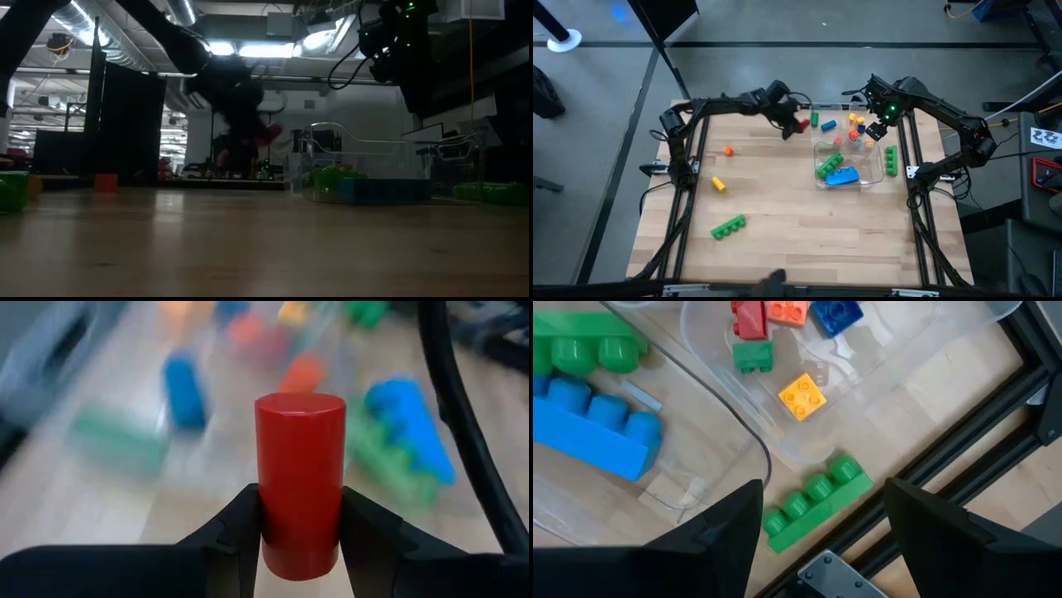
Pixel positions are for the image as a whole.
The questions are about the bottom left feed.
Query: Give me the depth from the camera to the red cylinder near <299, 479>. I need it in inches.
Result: 3.1 in
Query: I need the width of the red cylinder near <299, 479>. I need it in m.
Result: 0.027 m
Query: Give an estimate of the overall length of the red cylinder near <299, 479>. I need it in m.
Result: 0.063 m
